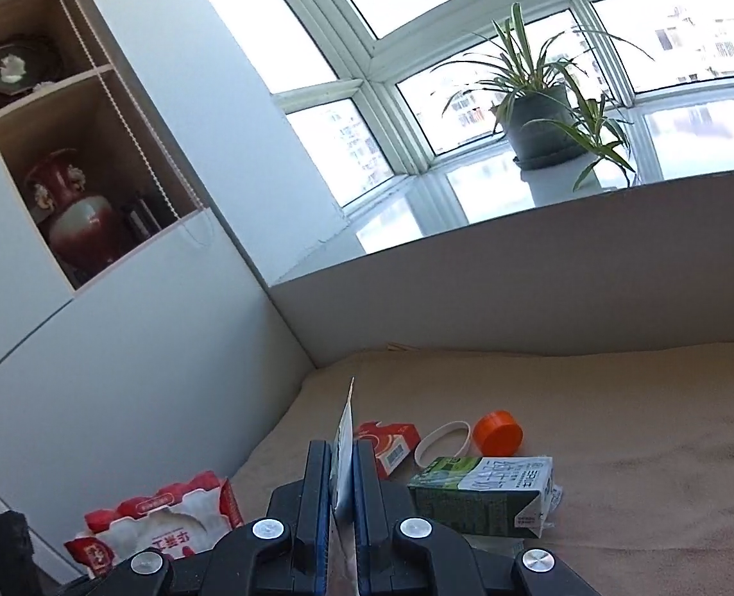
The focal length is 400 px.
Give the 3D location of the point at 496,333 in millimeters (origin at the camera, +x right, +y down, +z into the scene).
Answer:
(178, 45, 518)

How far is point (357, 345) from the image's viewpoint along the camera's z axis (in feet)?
2.31

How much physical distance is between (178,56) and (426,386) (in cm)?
81.7

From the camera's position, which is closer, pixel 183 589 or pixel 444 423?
pixel 183 589

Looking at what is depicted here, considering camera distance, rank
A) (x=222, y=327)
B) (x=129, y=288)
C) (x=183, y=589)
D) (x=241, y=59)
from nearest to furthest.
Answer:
(x=183, y=589)
(x=129, y=288)
(x=222, y=327)
(x=241, y=59)

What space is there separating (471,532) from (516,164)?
1.966 feet

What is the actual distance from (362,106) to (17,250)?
105.3 cm

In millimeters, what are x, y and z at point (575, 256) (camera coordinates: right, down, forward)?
(236, -54, 403)

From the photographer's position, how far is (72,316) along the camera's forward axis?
485 millimetres

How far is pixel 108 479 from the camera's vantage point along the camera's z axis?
18.64 inches

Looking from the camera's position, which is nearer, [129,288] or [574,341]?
[574,341]

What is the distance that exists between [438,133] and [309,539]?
131.2 centimetres

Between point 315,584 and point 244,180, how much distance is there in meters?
0.79

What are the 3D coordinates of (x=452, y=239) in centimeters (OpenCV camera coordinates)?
(10.8, -7.6, 49.0)

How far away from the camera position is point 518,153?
60.9 centimetres

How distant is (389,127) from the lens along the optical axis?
1.19 m

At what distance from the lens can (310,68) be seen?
106.9 centimetres

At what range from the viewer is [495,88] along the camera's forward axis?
0.57 m

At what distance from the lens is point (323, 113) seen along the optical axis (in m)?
1.07

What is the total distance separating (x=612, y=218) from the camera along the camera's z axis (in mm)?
359

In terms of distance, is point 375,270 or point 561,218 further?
point 375,270

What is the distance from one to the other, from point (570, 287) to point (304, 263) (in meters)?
0.51

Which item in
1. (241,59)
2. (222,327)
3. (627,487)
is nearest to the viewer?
(627,487)
